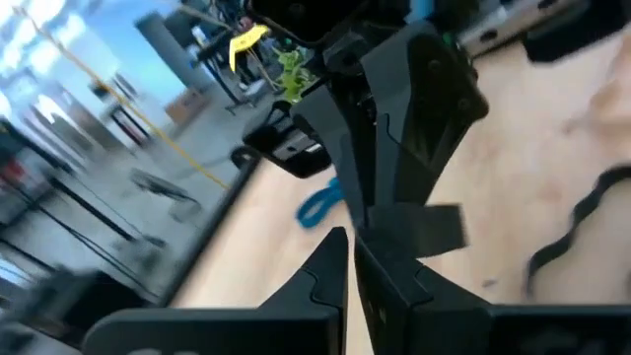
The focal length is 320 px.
camera distance: the spot at pixel (141, 97) less than the spot at pixel (250, 140)? Write 1 for yes and 0 for no.
0
is the spot at pixel (131, 272) further away than 5 feet from cam
Write 1 for yes and 0 for no.
1
Of the two, the spot at pixel (491, 144) and the spot at pixel (203, 102), which is closest to the camera?
spot at pixel (491, 144)
Looking at this photo, what's the depth of the spot at pixel (215, 88) (feet)?
15.2
distance camera the spot at pixel (18, 56)
(in feet)
11.6
how far the spot at pixel (203, 102) from the spot at pixel (250, 140)
(in feet)
16.0
Roughly how far is the spot at pixel (491, 144) from the spot at pixel (18, 56) in the actual scene (feet)?
16.3
How far off is the spot at pixel (131, 272) from the spot at pixel (215, 88) (feet)?
9.7
